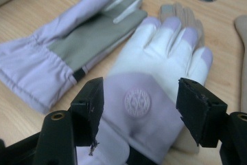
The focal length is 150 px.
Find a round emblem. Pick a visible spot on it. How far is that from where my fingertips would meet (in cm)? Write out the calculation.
Where the fingertips would meet: at (137, 91), depth ≈ 11.2 cm
Round emblem: at (137, 101), depth ≈ 15.0 cm
Ahead = object depth - fingertip depth = 15.0 - 11.2 = 3.8 cm
Right of the fingertips ≈ 0.3 cm
Down from the fingertips ≈ 1.3 cm
Distance = √(ahead² + right² + down²) = √(3.8² + 0.3² + 1.3²) = 4.0 cm
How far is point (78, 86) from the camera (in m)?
0.204
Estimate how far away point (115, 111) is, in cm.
15.0
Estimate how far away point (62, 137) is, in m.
0.054
